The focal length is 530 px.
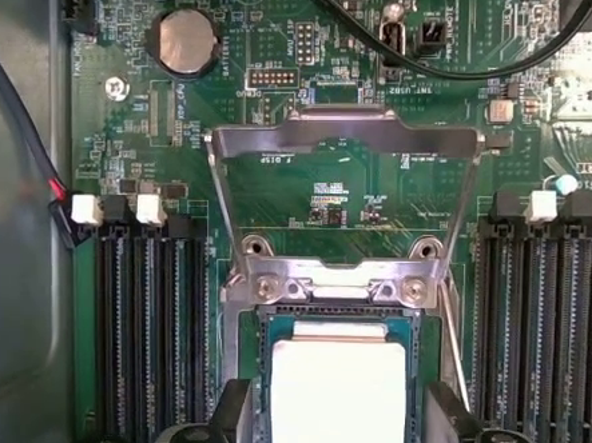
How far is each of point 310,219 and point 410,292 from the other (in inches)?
1.56

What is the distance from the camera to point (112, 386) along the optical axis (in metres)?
0.17

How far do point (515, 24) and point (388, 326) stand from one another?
0.10 metres

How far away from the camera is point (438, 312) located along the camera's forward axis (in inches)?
6.51

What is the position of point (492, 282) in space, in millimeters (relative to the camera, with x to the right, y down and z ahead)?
(62, 19, 164)

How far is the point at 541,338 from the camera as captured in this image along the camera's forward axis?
6.37 inches

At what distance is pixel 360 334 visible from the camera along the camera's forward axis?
0.539 feet

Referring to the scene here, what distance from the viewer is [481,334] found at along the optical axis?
16.4 centimetres

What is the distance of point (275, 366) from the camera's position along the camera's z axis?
0.17 metres

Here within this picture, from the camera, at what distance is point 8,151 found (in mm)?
150

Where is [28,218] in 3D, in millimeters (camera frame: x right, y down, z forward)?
(-81, -1, 160)

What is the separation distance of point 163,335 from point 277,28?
0.352 feet

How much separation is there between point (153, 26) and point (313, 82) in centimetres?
5.5

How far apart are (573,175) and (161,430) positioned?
0.16 meters

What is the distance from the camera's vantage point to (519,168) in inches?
6.53

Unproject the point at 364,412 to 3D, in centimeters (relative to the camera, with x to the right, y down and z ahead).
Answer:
(2.2, 6.0, 16.3)

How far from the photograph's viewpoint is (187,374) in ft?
0.57

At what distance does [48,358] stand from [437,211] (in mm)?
135
